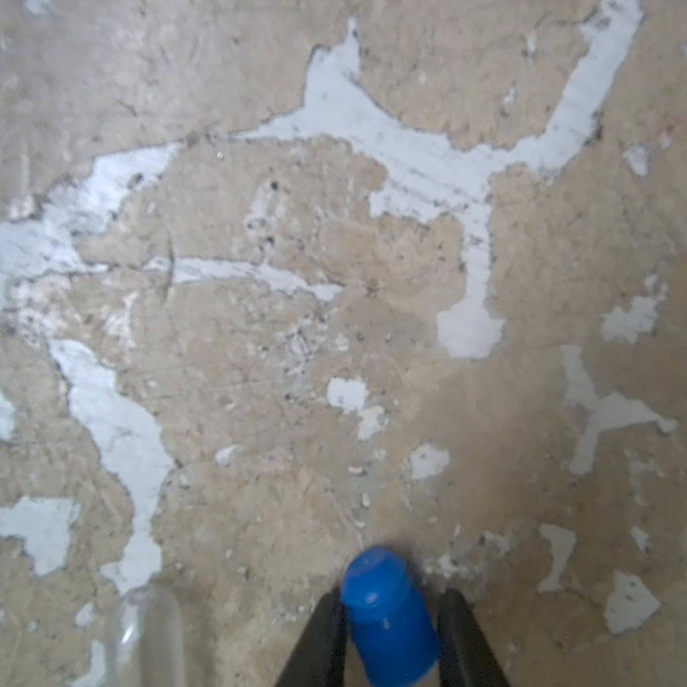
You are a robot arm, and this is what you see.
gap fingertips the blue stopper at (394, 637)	10 millimeters
